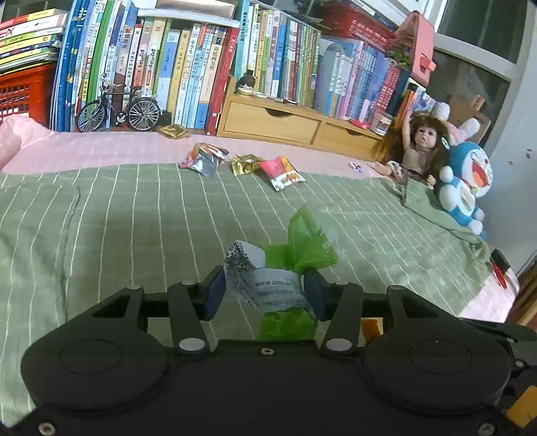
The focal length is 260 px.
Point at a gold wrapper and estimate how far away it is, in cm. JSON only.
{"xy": [245, 164], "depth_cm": 40.0}
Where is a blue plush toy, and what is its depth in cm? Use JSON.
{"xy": [467, 184], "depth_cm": 50.0}
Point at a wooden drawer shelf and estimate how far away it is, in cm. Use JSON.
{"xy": [285, 124], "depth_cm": 56.1}
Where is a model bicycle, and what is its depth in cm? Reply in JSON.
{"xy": [119, 107], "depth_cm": 40.0}
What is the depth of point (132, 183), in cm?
29.2
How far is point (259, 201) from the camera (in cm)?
34.6
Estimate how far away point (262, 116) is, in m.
0.529
